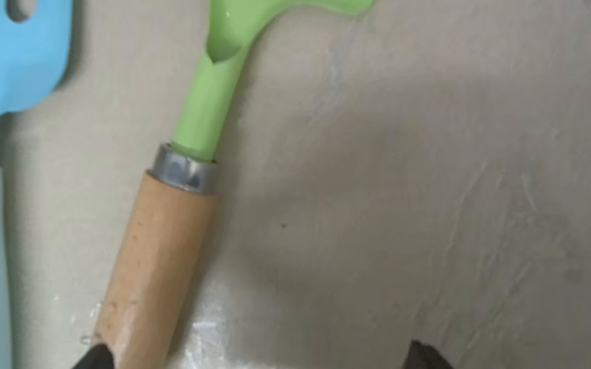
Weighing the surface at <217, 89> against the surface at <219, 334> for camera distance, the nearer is the surface at <217, 89>.
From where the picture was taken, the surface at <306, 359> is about fourteen centimetres away.
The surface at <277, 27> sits thirteen centimetres from the camera.
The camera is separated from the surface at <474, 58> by twelve centimetres.
